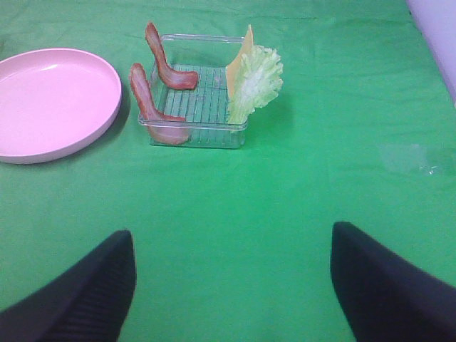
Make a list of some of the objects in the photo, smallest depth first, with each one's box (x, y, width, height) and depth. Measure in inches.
green lettuce leaf: [227, 45, 56, 79], 17.1 in
pink plate: [0, 48, 121, 116], 19.2 in

